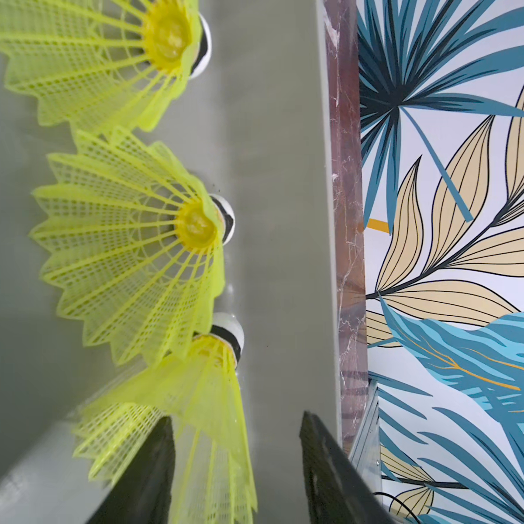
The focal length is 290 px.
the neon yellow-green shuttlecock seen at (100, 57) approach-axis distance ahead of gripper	5.9 cm.
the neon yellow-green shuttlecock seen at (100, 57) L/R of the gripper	Left.
